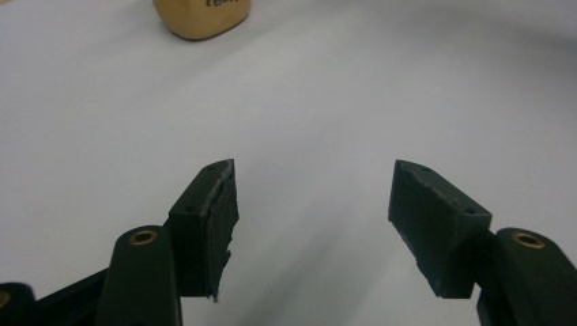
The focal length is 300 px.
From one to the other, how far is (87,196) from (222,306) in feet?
0.354

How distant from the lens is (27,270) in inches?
6.11

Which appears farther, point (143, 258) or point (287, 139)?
point (287, 139)

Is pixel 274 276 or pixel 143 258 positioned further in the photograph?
pixel 274 276

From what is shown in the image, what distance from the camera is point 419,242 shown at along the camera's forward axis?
0.278 ft

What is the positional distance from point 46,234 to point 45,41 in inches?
7.42

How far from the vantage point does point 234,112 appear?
219 mm

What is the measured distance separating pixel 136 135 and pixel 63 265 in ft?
0.295

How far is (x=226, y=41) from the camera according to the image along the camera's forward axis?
10.37 inches

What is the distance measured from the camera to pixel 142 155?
196 mm

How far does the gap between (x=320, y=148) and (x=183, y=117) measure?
0.335 ft

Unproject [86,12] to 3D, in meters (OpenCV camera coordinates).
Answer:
(-0.194, -0.144, 0.280)

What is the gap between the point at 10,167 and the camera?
188mm

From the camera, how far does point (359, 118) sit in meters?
0.219

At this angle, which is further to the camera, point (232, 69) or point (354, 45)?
point (354, 45)

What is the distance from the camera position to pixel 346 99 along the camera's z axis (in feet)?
0.751

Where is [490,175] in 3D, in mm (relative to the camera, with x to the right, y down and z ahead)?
(135, 8, 196)

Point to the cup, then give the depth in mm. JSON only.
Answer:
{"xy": [203, 18], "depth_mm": 244}
